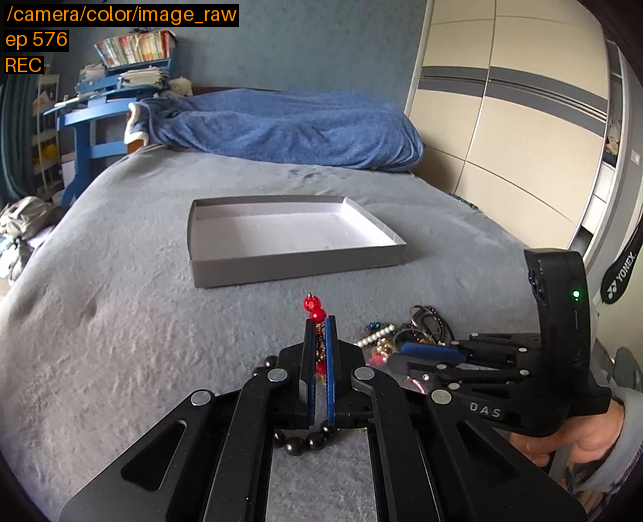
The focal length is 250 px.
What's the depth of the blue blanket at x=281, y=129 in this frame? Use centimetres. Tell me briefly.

Depth: 92.7 cm.

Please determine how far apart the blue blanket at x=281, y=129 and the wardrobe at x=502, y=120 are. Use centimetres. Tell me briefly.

132.1 cm

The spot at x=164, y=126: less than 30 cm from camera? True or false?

false

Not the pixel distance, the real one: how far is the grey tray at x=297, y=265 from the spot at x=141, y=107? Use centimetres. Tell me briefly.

About 101.3 cm, straight-line.

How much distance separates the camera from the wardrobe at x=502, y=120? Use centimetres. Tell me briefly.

101.4 cm or so.

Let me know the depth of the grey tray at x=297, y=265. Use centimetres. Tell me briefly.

Looks like 28.2 cm.

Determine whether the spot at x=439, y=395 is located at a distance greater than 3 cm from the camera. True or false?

true

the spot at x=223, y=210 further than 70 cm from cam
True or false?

false

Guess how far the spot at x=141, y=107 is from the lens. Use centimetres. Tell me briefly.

64.3 cm or so.

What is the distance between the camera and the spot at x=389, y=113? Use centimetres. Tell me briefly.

About 104.6 cm from the camera.

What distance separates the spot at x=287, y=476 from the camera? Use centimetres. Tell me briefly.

11.3 cm or so.

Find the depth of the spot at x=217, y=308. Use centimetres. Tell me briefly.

22.9 cm.

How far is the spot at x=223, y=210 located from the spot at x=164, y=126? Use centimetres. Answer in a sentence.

The distance is about 76.0 cm.

